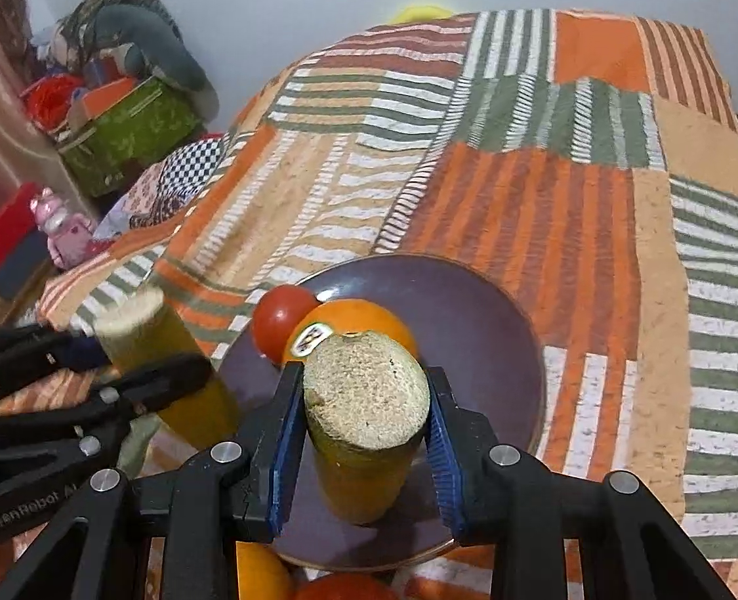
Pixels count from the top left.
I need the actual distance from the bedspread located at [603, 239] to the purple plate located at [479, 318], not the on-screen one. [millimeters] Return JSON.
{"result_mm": 114}
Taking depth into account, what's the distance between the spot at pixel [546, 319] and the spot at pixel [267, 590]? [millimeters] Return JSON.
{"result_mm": 197}
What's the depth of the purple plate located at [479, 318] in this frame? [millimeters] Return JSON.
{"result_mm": 218}
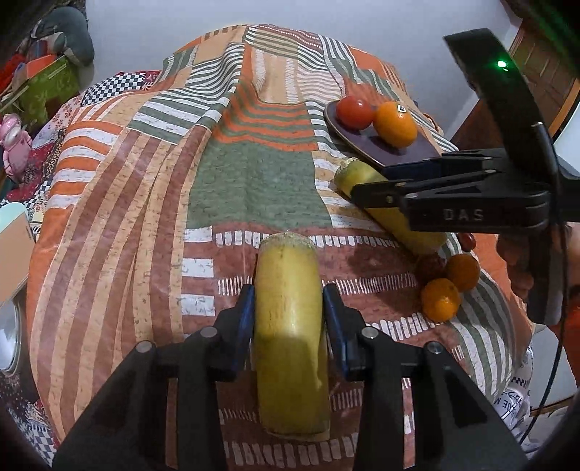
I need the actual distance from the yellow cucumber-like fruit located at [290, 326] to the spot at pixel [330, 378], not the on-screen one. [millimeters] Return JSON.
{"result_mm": 48}
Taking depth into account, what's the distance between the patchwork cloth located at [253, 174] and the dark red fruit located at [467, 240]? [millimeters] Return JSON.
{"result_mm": 241}
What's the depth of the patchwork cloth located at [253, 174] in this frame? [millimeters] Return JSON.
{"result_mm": 177}
